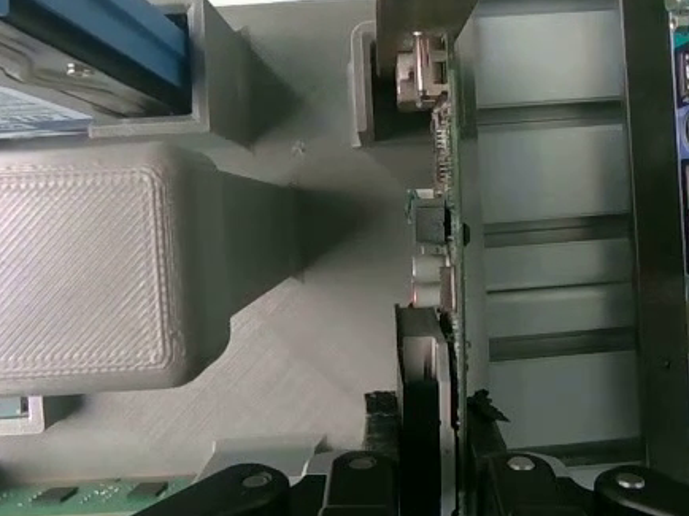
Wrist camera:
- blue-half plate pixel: Blue-half plate not visible
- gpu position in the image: <440, 208>
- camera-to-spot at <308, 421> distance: 8.5 in
